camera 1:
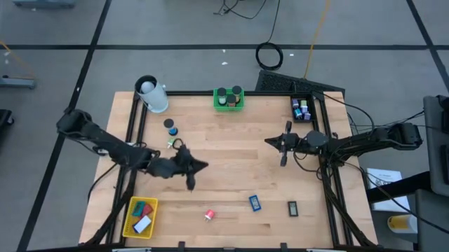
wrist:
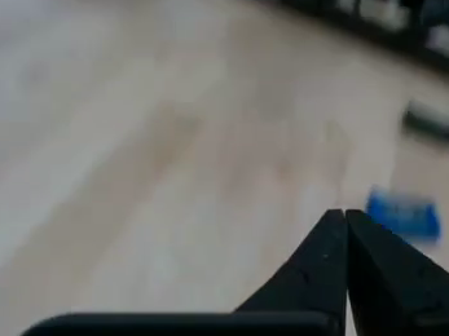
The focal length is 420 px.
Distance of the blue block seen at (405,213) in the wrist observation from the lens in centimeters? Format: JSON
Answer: {"value_cm": 34.2}
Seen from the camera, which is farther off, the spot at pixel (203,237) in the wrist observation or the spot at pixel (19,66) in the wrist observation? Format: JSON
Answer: {"value": "spot at pixel (19,66) in the wrist observation"}
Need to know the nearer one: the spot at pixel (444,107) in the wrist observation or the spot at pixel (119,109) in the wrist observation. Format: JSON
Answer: {"value": "spot at pixel (119,109) in the wrist observation"}
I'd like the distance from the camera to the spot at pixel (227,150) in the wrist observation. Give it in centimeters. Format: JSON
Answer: {"value_cm": 37.3}
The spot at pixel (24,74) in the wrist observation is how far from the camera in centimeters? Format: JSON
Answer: {"value_cm": 39.0}
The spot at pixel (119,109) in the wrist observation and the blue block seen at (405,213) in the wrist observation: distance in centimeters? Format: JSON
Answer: {"value_cm": 26.4}
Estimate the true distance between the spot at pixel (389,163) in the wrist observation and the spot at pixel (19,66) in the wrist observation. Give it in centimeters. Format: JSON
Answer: {"value_cm": 35.2}
